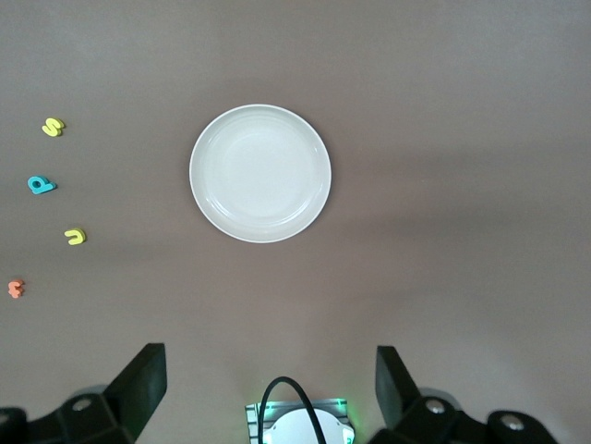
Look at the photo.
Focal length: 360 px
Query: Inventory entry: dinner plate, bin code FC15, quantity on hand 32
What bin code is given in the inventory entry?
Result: FC15
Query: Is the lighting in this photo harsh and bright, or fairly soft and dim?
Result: Fairly soft and dim
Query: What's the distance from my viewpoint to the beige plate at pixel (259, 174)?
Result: 522 mm
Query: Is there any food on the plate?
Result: No, it's empty
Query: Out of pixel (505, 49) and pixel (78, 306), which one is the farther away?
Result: Pixel (78, 306)
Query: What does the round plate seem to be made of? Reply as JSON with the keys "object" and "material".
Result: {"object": "plate", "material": "glazed ceramic, by the look of it"}
